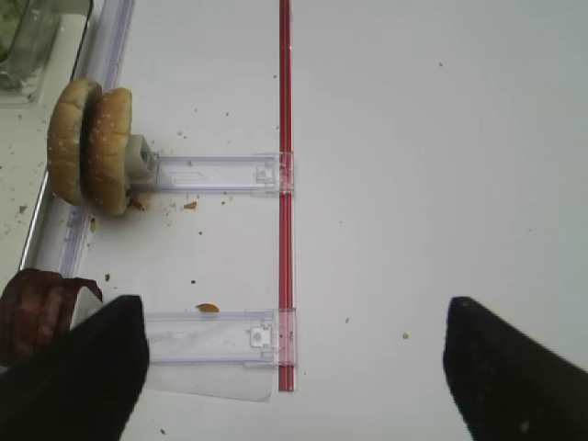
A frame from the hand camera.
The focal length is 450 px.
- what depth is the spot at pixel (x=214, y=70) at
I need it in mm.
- 434 mm.
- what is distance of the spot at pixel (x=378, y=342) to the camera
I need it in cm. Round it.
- 32 cm.
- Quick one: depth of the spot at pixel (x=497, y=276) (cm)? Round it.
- 35 cm.
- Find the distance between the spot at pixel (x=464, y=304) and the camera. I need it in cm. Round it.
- 11 cm.
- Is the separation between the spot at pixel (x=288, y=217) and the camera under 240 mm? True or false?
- False.
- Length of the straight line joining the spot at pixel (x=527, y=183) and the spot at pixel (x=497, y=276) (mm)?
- 93 mm.
